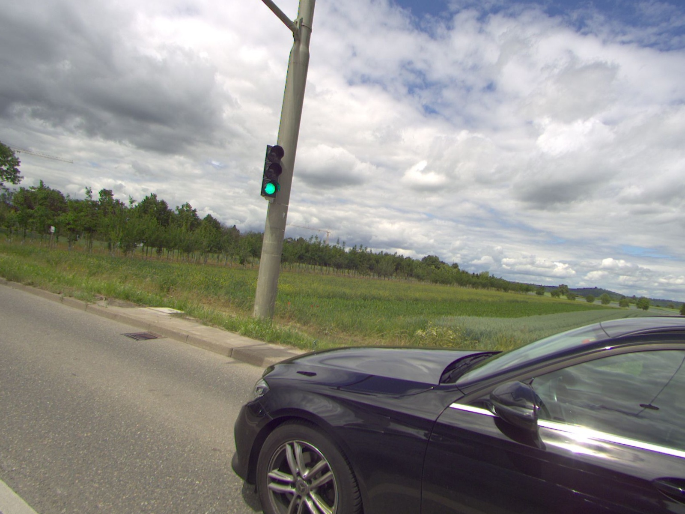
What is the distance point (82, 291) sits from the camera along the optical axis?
31.8ft

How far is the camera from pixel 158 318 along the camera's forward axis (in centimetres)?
779

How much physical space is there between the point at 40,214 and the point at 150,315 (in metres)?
37.3

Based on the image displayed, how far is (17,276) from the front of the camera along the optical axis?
1049cm

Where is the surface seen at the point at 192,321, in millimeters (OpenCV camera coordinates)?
(-2799, 1153, 7991)

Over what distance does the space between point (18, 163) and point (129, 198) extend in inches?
913

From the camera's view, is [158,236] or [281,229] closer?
[281,229]

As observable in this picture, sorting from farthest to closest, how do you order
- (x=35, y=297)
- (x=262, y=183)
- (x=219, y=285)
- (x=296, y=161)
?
(x=219, y=285), (x=35, y=297), (x=296, y=161), (x=262, y=183)

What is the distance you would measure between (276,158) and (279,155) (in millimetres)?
94

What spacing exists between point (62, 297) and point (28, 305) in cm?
65

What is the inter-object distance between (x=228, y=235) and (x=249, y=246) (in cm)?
642

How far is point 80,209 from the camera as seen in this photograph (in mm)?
40617

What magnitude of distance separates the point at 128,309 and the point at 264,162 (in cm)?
408

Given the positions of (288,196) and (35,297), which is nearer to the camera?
(288,196)

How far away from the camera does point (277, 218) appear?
24.7ft

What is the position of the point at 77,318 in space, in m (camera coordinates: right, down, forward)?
(-4.62, 1.03, 7.58)

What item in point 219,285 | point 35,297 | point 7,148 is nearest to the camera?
point 35,297

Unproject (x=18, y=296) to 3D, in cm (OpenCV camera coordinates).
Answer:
(-683, 80, 924)

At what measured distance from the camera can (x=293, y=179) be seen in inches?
307

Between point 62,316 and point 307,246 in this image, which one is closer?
point 62,316

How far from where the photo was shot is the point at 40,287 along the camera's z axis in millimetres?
9690

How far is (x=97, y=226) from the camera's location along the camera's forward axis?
42.3 m

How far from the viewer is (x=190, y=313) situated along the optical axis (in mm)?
8523
